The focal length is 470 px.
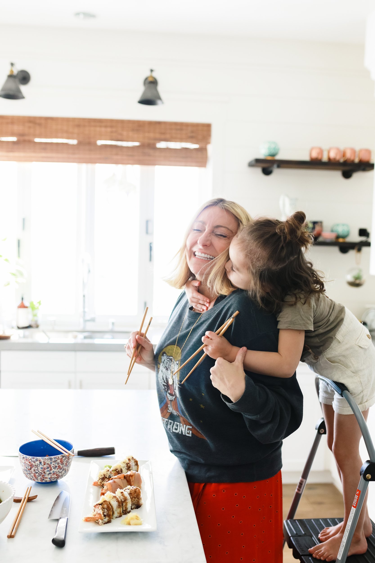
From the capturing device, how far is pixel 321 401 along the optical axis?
1603 mm

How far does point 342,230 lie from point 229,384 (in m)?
2.70

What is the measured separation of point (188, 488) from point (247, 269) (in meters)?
0.57

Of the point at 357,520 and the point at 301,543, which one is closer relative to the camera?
the point at 357,520

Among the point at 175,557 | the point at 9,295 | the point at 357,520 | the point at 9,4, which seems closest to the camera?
the point at 175,557

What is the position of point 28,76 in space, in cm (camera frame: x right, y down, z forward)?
(-115, -148, 338)

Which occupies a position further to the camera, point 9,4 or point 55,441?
point 9,4

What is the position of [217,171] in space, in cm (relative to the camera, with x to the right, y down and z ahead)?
(22, -83, 352)

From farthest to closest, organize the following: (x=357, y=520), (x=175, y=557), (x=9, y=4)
(x=9, y=4), (x=357, y=520), (x=175, y=557)

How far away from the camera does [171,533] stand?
0.98 m

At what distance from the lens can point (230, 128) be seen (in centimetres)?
351

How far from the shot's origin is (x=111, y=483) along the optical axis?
3.50 feet

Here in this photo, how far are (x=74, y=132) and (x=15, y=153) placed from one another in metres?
0.48

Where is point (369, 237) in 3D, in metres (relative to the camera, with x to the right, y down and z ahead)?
(1.40, -0.34, 3.60)

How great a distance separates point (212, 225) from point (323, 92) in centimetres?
270

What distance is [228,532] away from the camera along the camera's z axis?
3.94ft

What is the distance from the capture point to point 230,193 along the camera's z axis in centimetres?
356

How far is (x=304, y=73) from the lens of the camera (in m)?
3.52

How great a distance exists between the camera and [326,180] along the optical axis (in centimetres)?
360

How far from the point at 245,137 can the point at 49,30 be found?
162cm

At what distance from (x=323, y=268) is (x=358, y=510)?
2.60 metres

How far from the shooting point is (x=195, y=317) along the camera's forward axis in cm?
132

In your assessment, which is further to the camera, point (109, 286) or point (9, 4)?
point (109, 286)
